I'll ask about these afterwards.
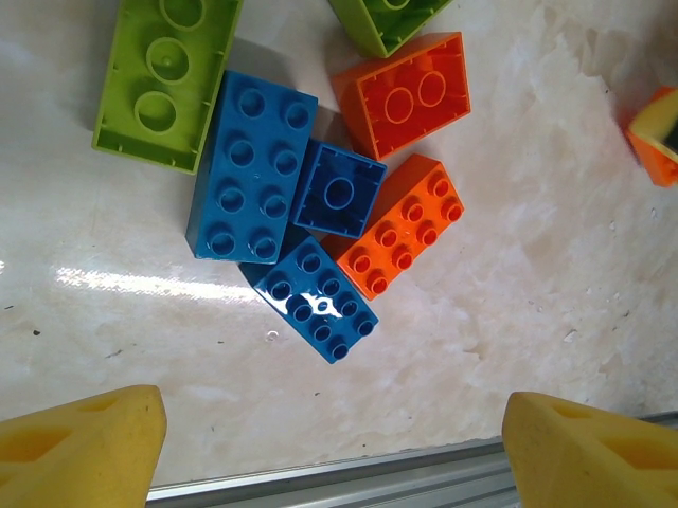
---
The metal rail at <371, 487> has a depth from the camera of 30cm.
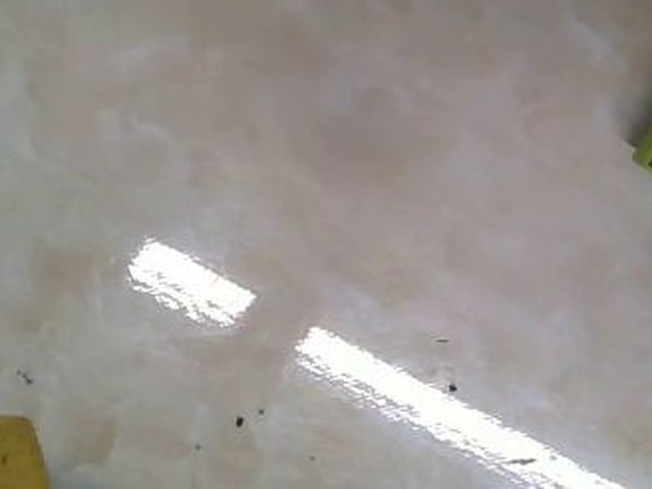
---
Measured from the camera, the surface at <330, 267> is 20cm away.
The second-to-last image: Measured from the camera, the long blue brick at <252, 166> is 14cm away.
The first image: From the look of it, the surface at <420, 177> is 18cm from the camera.
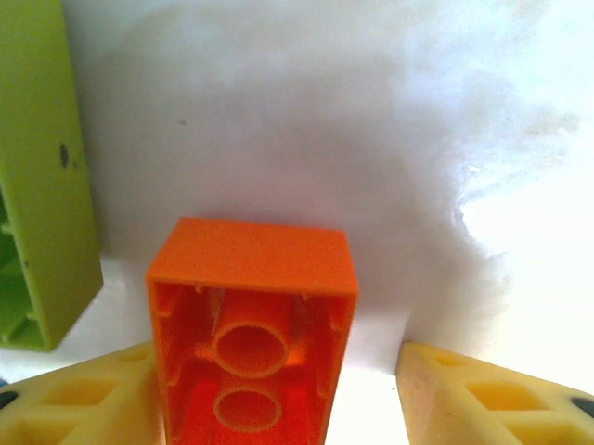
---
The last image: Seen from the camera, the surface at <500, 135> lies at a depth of 7cm.
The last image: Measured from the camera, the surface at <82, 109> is 6cm away.
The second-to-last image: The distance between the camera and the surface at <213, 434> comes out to 21cm.
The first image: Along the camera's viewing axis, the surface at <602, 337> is 37cm out.
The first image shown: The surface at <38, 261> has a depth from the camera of 14cm.
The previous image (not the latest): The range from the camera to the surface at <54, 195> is 20cm.
